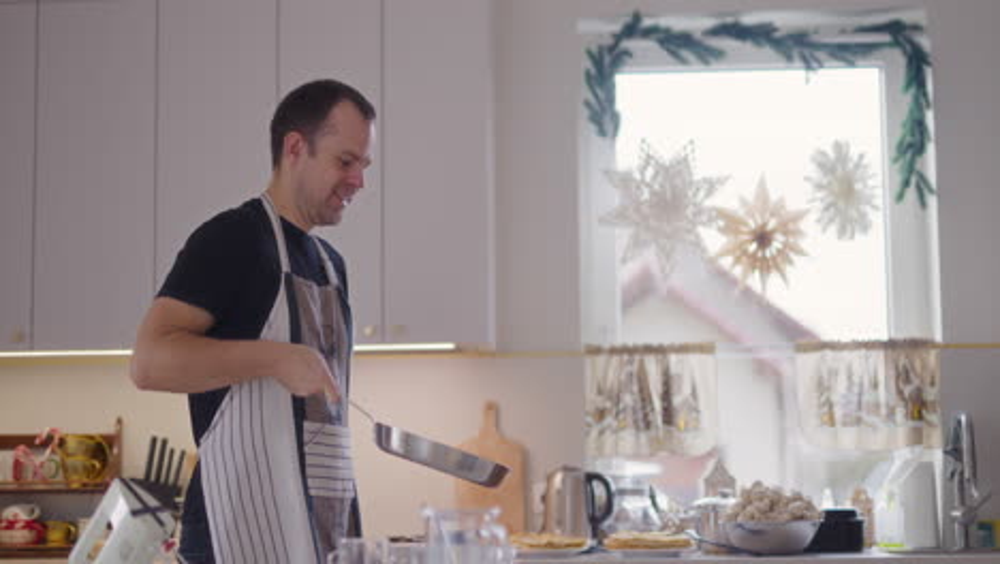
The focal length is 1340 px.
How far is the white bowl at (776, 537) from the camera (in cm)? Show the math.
Edges: (723, 532), (817, 529)
Real span ≈ 25.1 cm
Span in the image = √((817 - 723)² + (532 - 529)²) = 94 px
Distance from the camera = focal length · real span / span in the image = 1340 · 25.1 / 94 = 357.8 cm
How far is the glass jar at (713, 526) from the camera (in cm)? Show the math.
Edges: (715, 494), (715, 553)
Real span ≈ 16.3 cm
Span in the image = 553 - 494 = 59 px
Distance from the camera = focal length · real span / span in the image = 1340 · 16.3 / 59 = 370.2 cm
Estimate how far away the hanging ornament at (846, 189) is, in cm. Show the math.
Edges: (842, 139), (842, 239)
Real span ≈ 32.1 cm
Span in the image = 239 - 139 = 100 px
Distance from the camera = focal length · real span / span in the image = 1340 · 32.1 / 100 = 430.1 cm
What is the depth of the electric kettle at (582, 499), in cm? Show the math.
Edges: (578, 467), (578, 536)
Real span ≈ 20.0 cm
Span in the image = 536 - 467 = 69 px
Distance from the camera = focal length · real span / span in the image = 1340 · 20.0 / 69 = 388.4 cm
